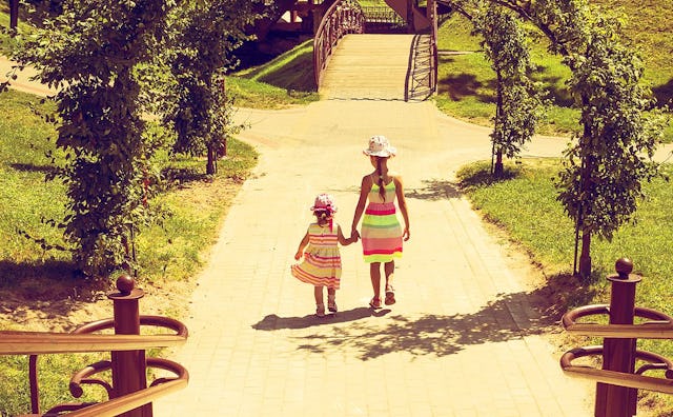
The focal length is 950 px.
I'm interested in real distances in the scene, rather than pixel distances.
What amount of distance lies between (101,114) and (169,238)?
2.83 metres

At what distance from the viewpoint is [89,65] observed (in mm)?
10938

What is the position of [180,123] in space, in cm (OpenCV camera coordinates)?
(-294, -159, 1784)

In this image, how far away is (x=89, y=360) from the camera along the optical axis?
30.9 feet

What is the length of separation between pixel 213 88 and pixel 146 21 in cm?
693

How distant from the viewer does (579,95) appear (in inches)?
439

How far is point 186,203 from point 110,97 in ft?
16.6

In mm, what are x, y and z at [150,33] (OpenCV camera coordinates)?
(-2186, -2062, 11180)

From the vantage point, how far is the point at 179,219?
14.6 metres

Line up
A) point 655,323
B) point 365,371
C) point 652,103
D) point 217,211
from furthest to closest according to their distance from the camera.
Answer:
1. point 217,211
2. point 652,103
3. point 365,371
4. point 655,323

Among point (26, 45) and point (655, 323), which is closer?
point (655, 323)

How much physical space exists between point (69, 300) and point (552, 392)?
5.43 meters

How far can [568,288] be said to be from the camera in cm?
1160

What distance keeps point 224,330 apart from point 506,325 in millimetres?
3184

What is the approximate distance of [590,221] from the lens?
37.7 ft

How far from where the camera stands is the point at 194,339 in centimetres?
1045

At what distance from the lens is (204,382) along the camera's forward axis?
9.19 metres

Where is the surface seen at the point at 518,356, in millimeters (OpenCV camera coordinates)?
(1886, 1527, 9812)

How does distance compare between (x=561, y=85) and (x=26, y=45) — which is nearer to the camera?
(x=26, y=45)

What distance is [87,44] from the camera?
1084cm

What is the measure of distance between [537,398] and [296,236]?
6.30 meters

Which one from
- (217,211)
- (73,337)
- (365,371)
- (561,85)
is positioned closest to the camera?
(73,337)

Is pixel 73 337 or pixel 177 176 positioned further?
pixel 177 176
